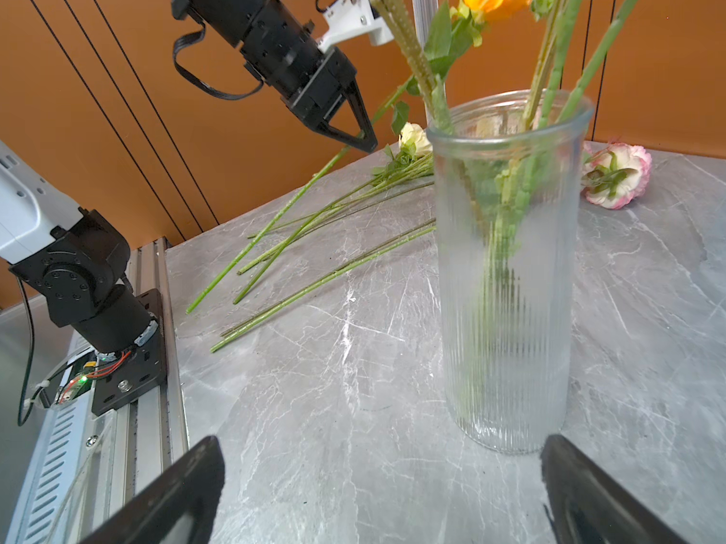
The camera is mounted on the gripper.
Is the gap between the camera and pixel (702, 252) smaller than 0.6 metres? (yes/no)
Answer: yes
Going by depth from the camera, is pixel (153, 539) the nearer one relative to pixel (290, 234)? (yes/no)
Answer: yes
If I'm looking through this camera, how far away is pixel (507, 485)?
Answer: By my estimate, pixel (507, 485) is 0.206 metres from the camera.
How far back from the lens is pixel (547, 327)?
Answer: The scene depth at pixel (547, 327) is 0.161 metres.
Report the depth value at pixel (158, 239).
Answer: Seen from the camera, pixel (158, 239) lies at a depth of 0.686 metres.
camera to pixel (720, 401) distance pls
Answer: Pixel (720, 401) has a depth from the camera of 0.206 metres.
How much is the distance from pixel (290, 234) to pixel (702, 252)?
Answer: Measured in 3D, the distance from pixel (290, 234) to pixel (702, 252) is 0.524 metres.
